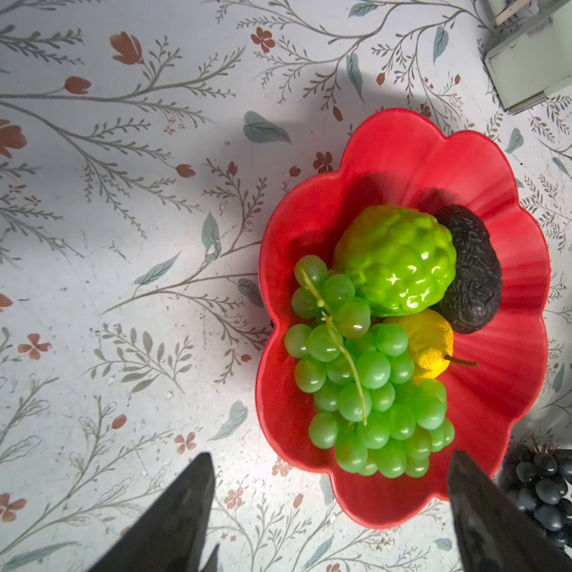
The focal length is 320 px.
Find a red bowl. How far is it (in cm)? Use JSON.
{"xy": [413, 168], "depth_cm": 23.0}
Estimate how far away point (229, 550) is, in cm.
21.0
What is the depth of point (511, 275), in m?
0.279
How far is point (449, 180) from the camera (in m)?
0.252
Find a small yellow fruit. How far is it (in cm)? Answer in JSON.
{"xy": [429, 330], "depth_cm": 21.3}
